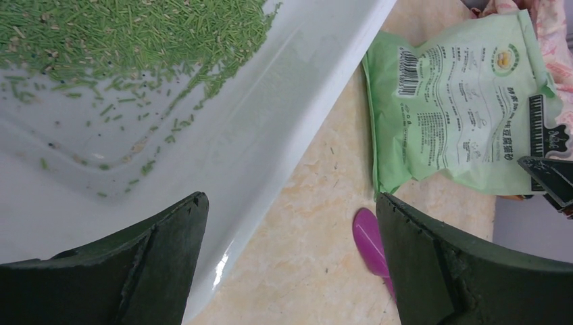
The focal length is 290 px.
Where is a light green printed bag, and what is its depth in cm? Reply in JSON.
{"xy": [452, 87], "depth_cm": 41.1}
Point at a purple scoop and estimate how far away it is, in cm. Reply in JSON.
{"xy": [365, 225], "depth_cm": 42.6}
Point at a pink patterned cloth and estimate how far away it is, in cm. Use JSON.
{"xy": [548, 27], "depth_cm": 54.1}
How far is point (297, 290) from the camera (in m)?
0.37
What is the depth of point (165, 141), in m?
0.27
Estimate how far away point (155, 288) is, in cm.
9.3
